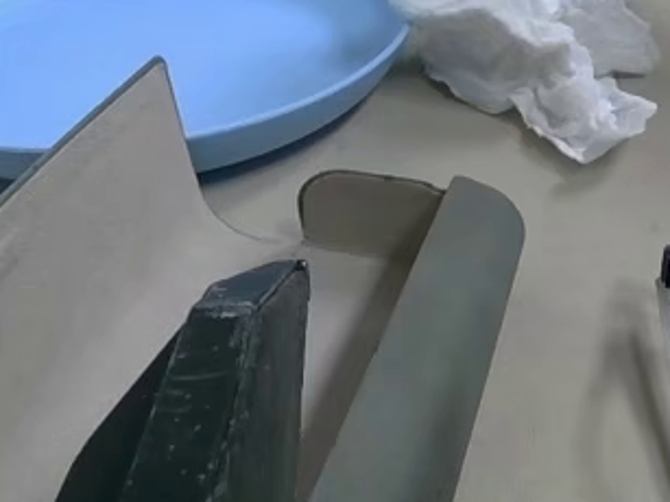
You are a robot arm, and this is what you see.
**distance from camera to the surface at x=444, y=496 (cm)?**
Close to 14.7 centimetres.

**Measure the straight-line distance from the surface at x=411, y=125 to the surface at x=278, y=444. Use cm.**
I'd say 19.8 centimetres.

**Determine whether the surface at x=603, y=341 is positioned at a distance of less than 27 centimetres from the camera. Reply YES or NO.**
YES.

